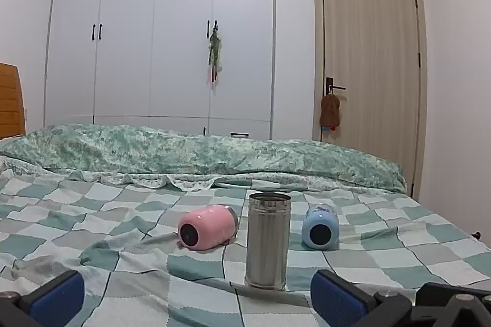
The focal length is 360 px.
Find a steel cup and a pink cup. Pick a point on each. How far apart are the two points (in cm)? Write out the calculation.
Steel cup: pixel (268, 242), depth ~ 50.1 cm
Pink cup: pixel (206, 227), depth ~ 66.1 cm
Offset across the image ~ 8.7 cm
Depth offset = 66.1 - 50.1 = 16.0 cm
Total distance = sqrt(offset across the image**2 + depth offset**2) = sqrt(8.7**2 + 16.0**2) = 18.2 cm
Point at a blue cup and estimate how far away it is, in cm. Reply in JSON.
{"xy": [319, 227], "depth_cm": 69.8}
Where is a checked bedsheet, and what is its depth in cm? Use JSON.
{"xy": [153, 296], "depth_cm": 45.5}
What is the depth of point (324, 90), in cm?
233.5
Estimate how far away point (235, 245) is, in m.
0.704
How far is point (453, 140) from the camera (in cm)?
196.6
